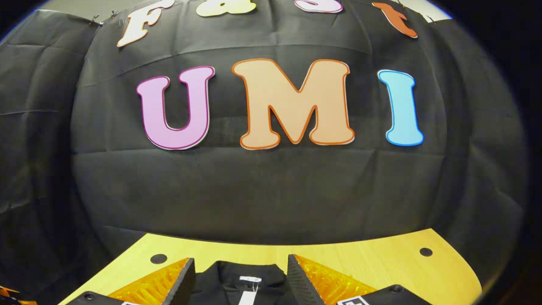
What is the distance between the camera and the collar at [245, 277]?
In camera coordinates, the collar at [245, 277] has a depth of 408 mm.
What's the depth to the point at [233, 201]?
From the lens, the point at [233, 201] is about 630 mm away.
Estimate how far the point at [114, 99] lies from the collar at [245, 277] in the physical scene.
The direct distance between the collar at [245, 277] and the point at [114, 99] works out to 833 mm.
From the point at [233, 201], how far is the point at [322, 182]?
distance from the point at [233, 201] to the point at [322, 182] is roughly 300 mm
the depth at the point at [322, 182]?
The distance from the camera to the point at [322, 182] comes out to 622 mm.
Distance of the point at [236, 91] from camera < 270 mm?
No.
